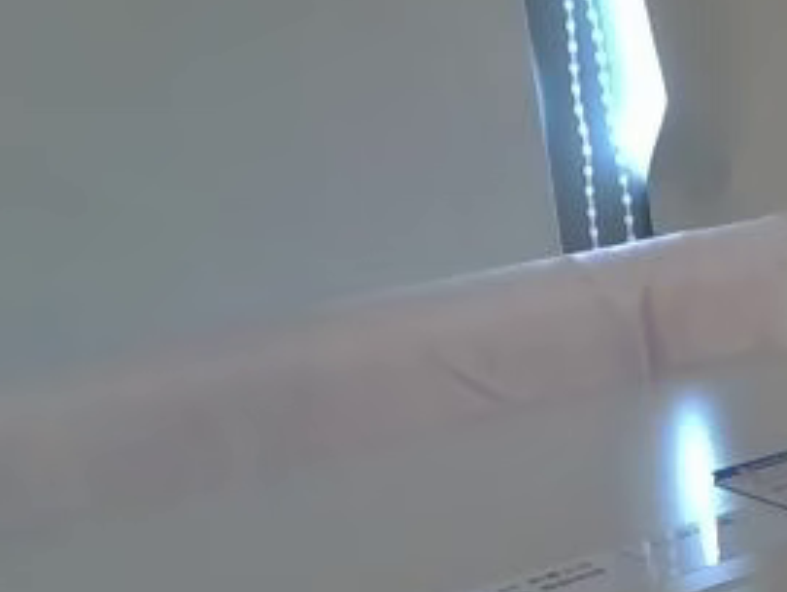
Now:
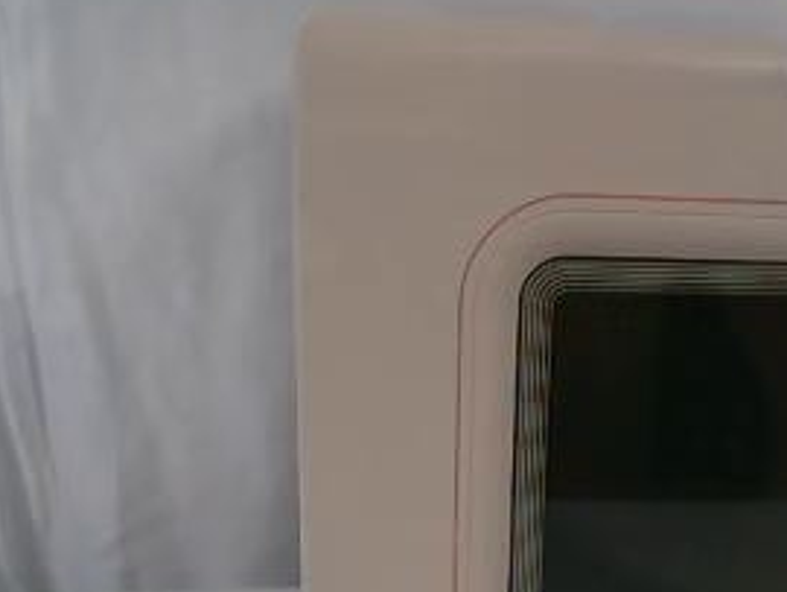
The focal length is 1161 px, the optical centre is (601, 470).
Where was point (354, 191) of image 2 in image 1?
out of view
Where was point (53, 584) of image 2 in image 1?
out of view
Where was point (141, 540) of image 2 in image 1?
out of view
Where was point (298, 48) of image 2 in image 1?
out of view
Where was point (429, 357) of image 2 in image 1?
out of view
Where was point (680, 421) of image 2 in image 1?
out of view
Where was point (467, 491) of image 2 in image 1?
out of view
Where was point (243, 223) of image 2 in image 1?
out of view
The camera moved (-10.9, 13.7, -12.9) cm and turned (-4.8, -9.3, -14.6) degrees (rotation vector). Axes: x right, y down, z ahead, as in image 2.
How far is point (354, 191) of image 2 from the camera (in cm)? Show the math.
In image 1: out of view, so can't triangulate
Estimated depth ≈ 26.6 cm
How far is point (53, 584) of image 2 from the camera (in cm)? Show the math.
In image 1: out of view, so can't triangulate
Estimated depth ≈ 61.1 cm
